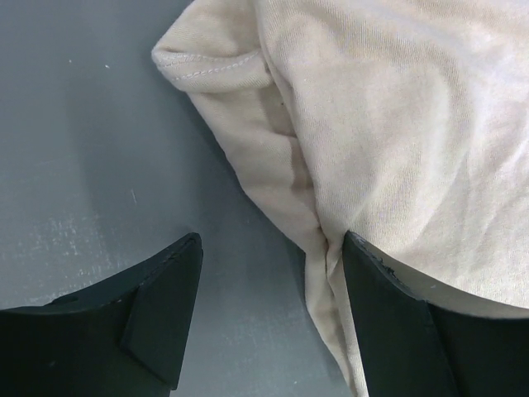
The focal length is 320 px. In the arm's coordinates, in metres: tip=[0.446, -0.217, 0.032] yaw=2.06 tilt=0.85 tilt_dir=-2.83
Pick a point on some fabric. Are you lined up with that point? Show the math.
Fabric: at (369, 117)
Going straight down, the gripper lands at: (266, 236)
Error right in the picture ≈ 0.035 m
Error up in the picture ≈ 0.051 m
Picture right, in the arm's axes = (cos(yaw), sin(yaw)) = (cos(2.06), sin(2.06)) = (-0.470, 0.883)
Picture up, in the arm's axes = (-sin(yaw), cos(yaw)) = (-0.883, -0.470)
Move = error right × picture right + error up × picture up = 0.035 × (-0.470, 0.883) + 0.051 × (-0.883, -0.470) = (-0.061, 0.007) m
Goal = tip + move = (0.446, -0.217) + (-0.061, 0.007) = (0.385, -0.210) m
Length of the move = √((-0.061)² + 0.007²) = 0.061 m
Lined up (within 0.02 m)? 0.061 ≥ 0.02, so no
